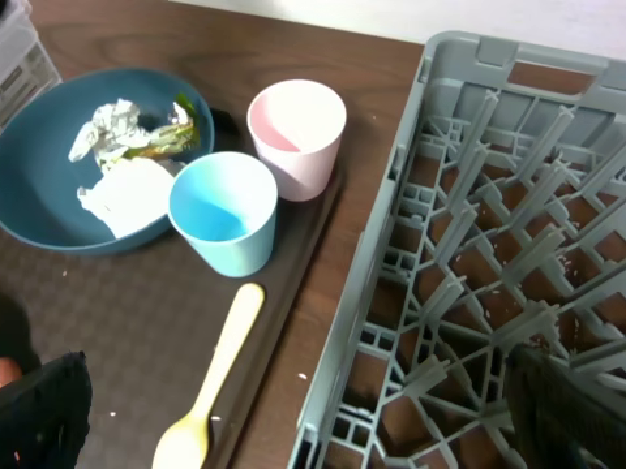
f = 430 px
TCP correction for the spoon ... 7.4 cm left, then 18.4 cm down
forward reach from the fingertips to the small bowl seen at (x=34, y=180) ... 30.6 cm
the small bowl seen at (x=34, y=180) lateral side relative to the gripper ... left
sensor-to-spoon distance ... 28.8 cm
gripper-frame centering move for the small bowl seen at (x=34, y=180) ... 24.1 cm left, then 4.8 cm down
